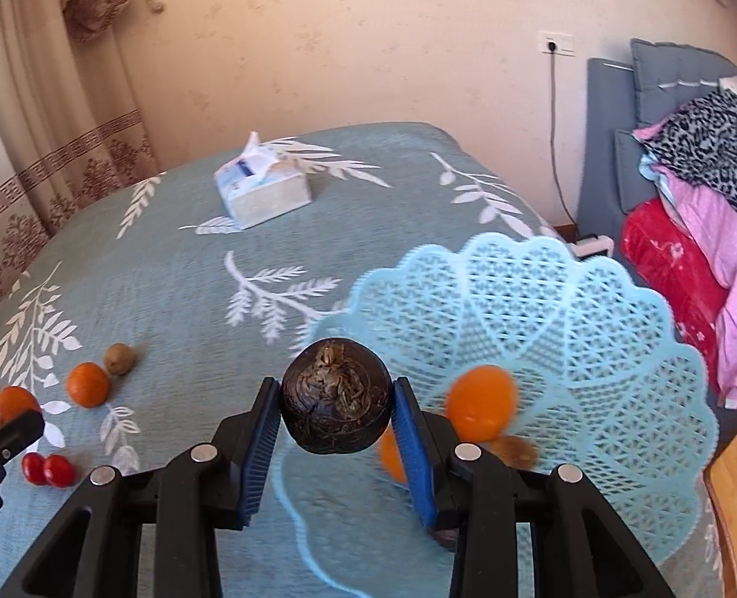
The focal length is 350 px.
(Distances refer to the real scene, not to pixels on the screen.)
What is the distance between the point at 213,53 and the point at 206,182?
2.399ft

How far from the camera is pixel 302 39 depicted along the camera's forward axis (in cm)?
85.2

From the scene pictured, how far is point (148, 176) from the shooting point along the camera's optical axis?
95.7 centimetres

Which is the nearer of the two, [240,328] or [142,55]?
[240,328]

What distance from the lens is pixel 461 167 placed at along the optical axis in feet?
1.39

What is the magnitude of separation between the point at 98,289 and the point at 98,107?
92.0 cm

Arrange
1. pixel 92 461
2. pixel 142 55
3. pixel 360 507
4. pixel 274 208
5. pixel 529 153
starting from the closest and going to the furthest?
pixel 360 507, pixel 92 461, pixel 274 208, pixel 142 55, pixel 529 153

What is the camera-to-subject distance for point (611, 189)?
111.4 centimetres

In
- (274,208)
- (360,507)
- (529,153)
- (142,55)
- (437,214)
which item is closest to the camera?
(360,507)

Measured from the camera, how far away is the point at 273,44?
84.7cm

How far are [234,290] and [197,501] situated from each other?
256mm

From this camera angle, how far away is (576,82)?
1.01 metres

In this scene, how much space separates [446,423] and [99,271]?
0.46 metres

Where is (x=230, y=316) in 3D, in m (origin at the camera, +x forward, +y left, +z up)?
(0.271, 0.113, -0.014)

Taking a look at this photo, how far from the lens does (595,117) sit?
3.437 feet

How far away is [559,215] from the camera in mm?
1408

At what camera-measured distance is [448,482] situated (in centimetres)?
7.3

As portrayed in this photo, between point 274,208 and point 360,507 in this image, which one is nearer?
point 360,507

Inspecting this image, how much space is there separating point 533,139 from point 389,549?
1431mm

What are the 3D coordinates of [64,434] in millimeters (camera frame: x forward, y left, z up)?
(188, 248, -114)

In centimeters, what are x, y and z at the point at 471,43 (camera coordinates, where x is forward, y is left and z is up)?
(91.4, -37.6, 86.4)

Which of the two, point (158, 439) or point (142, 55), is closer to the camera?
point (158, 439)

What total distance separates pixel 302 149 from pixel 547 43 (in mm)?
1142
